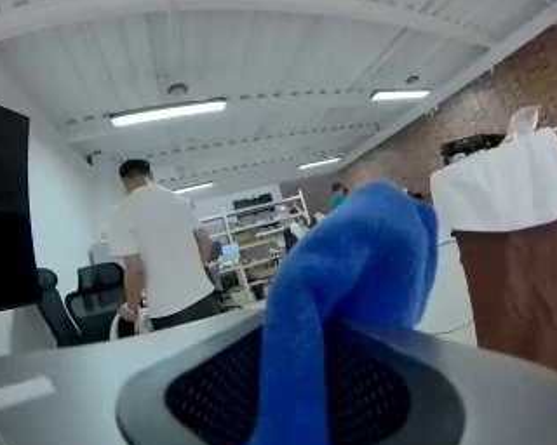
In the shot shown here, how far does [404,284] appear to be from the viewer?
9.7cm

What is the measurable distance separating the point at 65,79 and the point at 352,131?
4.807 m

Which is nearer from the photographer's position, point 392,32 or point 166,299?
point 166,299

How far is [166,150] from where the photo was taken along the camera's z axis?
4157 mm

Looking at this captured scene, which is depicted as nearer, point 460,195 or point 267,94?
point 460,195

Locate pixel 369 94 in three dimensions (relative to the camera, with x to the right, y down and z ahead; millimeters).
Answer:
(1528, -2125, 3885)

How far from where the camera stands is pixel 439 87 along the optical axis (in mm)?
3782

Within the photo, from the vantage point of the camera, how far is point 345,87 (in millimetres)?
3588

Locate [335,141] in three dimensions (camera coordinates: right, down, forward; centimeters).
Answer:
(114.0, -162.6, 502.4)

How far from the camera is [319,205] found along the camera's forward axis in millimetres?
5348

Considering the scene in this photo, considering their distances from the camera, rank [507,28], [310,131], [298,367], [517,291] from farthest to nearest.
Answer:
[310,131], [507,28], [517,291], [298,367]

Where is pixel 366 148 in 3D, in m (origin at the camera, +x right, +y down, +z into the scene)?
(1.976, -1.640, 5.508)

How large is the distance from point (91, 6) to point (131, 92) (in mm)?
1353

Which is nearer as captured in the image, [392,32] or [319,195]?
[392,32]

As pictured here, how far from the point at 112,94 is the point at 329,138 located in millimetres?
3874

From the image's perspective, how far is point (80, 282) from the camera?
1.483 m

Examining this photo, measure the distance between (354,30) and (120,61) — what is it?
245.0 cm

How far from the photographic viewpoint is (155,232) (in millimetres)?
1144

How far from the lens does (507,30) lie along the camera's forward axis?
2423 millimetres

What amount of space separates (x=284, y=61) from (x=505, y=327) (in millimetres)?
3068

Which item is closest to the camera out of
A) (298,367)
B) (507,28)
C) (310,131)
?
(298,367)

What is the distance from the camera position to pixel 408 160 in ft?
16.065

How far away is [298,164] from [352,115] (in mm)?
1471
